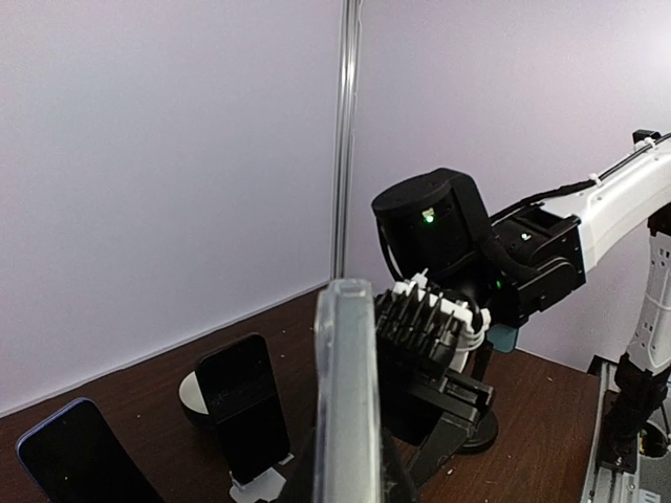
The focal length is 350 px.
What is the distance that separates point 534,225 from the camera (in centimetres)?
24.3

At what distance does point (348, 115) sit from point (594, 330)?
778 mm

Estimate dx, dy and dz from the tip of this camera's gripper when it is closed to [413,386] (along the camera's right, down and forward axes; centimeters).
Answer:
(3.5, 1.1, 8.0)

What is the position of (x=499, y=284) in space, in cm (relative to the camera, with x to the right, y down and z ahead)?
(10.6, 1.5, 22.4)

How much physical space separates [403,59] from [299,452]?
0.822 metres

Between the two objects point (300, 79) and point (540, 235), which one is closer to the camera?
point (540, 235)

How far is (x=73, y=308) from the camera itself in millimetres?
478

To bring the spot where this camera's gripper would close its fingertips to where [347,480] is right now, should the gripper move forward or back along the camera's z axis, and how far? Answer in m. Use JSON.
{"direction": "back", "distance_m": 0.046}

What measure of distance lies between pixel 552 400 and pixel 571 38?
669mm

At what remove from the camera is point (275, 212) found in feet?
2.600

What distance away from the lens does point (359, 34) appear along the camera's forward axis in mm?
789

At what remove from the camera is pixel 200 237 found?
656mm

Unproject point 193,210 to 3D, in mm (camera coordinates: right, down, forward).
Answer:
(-289, -100, 629)

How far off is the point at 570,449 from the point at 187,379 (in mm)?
562

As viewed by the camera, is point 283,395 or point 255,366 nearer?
point 255,366

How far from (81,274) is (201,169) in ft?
0.971

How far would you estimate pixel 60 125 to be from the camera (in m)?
0.394

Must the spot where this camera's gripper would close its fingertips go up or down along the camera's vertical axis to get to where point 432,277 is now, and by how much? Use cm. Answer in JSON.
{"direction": "up", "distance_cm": 4.3}

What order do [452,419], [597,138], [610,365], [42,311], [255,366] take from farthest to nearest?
[610,365] > [597,138] > [42,311] > [255,366] > [452,419]

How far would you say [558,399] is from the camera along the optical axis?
494 millimetres

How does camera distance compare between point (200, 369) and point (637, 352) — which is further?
point (637, 352)

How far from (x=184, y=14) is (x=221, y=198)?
376mm

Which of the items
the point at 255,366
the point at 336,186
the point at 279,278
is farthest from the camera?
the point at 336,186

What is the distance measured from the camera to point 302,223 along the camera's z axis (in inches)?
34.26

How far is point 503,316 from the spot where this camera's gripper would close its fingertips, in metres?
0.184

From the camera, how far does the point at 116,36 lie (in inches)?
16.33

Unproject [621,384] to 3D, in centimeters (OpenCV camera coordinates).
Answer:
(41.3, 18.1, 39.2)
